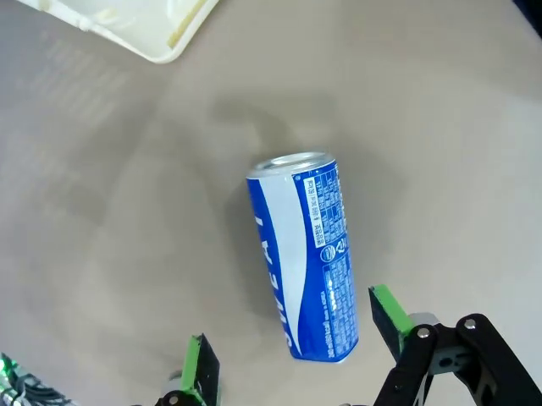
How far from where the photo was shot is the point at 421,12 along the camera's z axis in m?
0.149

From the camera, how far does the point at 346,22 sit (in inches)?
6.30

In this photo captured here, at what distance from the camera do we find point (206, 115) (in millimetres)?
182

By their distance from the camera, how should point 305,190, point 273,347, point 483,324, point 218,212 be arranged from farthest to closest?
point 273,347
point 218,212
point 305,190
point 483,324

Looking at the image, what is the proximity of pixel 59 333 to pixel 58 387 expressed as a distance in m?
0.106

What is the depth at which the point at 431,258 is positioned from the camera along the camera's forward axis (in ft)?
0.707

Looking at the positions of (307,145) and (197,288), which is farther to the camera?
(197,288)

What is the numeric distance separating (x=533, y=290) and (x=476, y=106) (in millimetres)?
204

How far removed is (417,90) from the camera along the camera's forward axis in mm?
173

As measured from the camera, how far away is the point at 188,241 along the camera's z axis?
0.693ft

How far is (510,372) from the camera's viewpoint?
6.8 cm

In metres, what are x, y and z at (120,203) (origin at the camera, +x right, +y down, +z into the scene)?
(-0.113, -0.011, 0.200)

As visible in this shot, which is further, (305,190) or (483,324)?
(305,190)

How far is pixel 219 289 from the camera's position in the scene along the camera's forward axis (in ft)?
0.739

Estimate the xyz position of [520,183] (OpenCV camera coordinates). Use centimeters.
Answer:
(19.3, -2.8, 18.9)

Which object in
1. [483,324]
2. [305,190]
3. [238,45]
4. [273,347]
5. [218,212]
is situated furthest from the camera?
[273,347]

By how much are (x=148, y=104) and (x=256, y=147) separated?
7.7 centimetres

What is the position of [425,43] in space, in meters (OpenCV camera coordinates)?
(0.095, -0.113, 0.158)

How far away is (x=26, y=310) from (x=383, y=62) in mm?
381

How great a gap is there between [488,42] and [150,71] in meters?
0.232

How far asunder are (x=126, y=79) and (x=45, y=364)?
1.031ft

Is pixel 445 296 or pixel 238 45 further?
pixel 445 296

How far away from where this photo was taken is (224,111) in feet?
0.597
